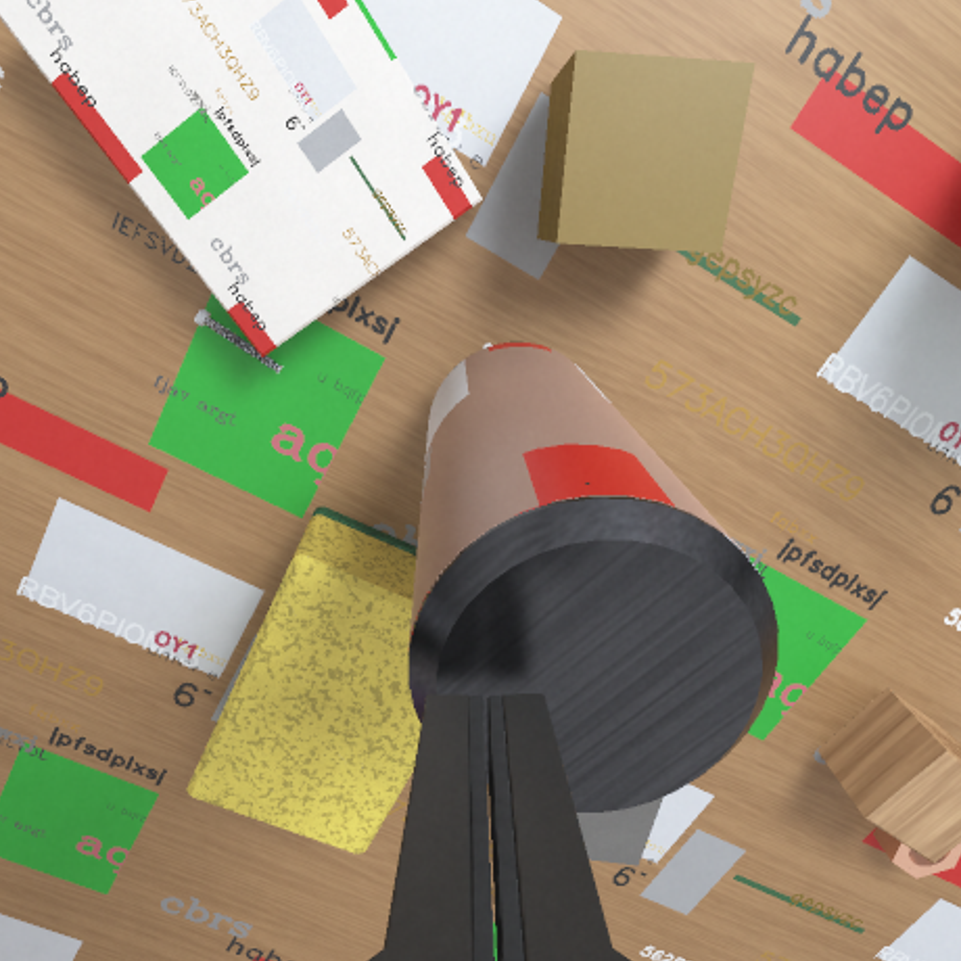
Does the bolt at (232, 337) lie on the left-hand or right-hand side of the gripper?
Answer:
left
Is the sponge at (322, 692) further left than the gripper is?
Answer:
yes
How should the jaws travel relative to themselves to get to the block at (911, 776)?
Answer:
right 14.6 centimeters, then down 11.3 centimeters, then forward 11.1 centimeters
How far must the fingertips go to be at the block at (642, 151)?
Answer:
13.3 centimeters
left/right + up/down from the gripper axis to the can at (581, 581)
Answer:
right 1.3 centimeters, then up 1.6 centimeters
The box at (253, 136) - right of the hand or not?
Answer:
no
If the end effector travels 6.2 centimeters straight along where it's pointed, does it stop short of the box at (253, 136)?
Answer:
yes
